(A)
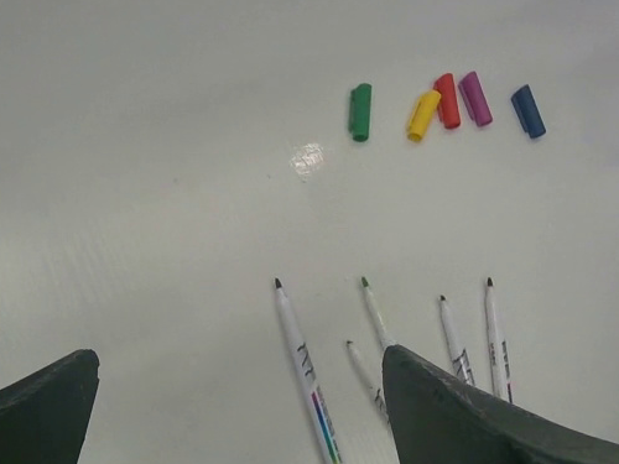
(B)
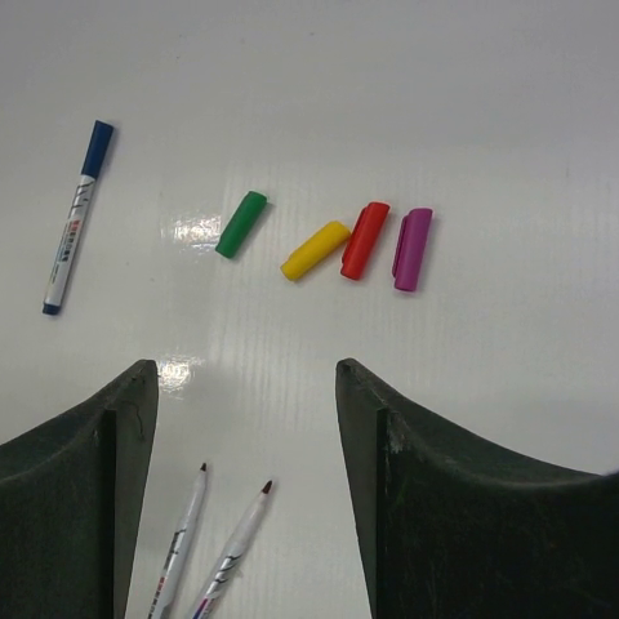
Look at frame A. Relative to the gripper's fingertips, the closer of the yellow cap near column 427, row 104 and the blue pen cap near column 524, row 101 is the yellow cap.
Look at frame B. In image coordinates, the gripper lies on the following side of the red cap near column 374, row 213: left.
